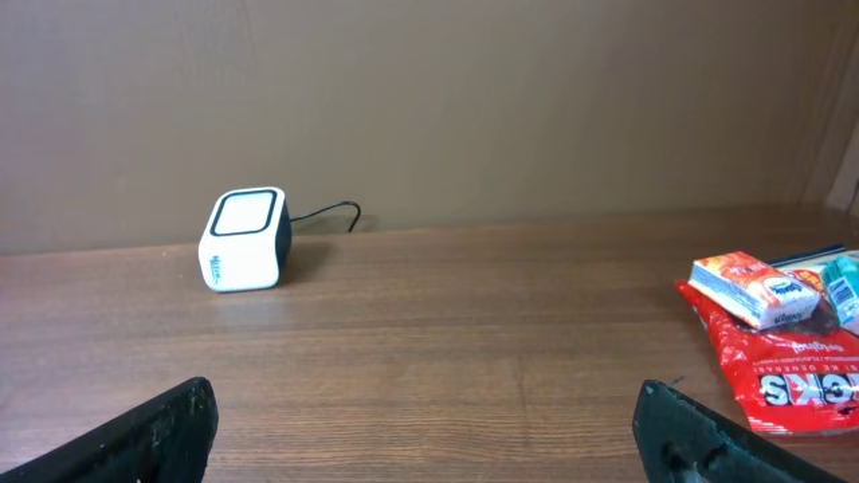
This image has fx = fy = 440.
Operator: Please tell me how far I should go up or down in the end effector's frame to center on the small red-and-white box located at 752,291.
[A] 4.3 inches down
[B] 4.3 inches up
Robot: A
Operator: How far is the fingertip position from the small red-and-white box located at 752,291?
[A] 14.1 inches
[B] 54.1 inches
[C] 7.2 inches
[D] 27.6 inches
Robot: A
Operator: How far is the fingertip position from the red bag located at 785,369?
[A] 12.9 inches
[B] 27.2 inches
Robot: A
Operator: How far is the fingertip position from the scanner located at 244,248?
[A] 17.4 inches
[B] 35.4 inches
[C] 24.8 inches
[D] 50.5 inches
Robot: A
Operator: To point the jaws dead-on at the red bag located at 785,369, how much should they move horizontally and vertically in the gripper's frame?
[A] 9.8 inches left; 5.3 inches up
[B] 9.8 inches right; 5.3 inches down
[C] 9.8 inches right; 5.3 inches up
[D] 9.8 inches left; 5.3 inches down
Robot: B
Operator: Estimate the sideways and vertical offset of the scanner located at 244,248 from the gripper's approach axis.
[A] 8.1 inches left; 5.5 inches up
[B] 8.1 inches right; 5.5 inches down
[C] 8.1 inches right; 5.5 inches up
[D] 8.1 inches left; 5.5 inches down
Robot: D
